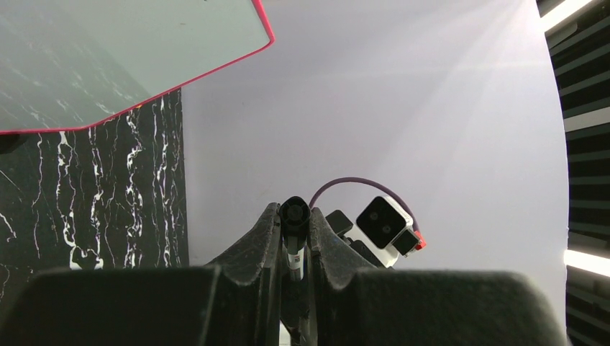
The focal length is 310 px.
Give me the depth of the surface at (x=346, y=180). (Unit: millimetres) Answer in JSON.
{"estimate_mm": 810}
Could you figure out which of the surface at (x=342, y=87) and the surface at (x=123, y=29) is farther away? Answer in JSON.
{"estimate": "surface at (x=342, y=87)"}
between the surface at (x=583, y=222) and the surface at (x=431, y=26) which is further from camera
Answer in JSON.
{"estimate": "surface at (x=583, y=222)"}
